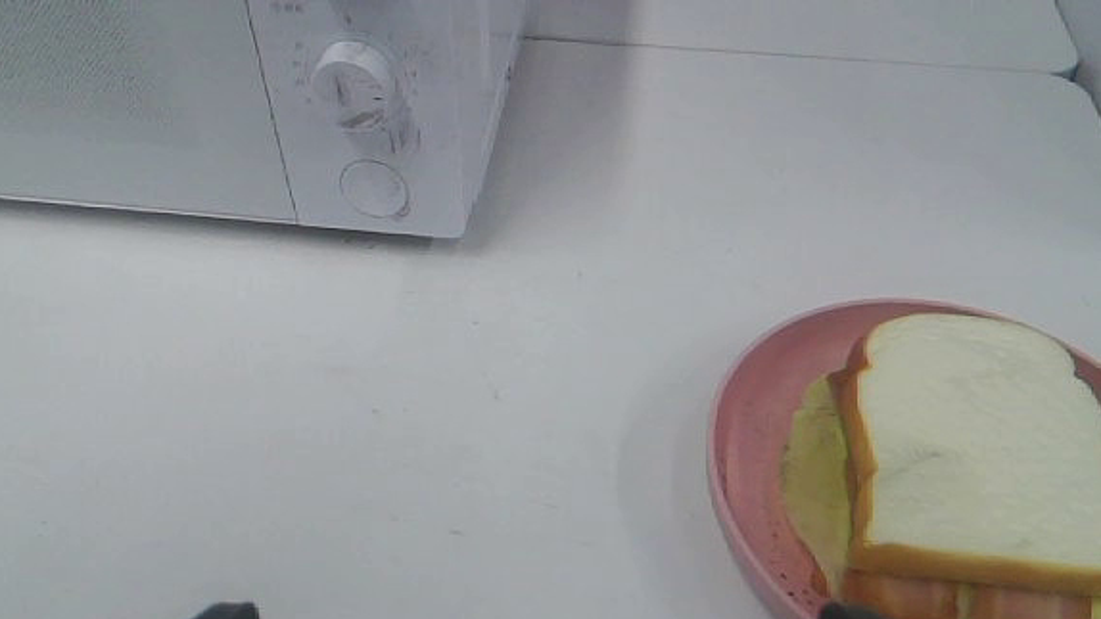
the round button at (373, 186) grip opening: 35 mm
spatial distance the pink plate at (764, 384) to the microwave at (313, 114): 255 mm
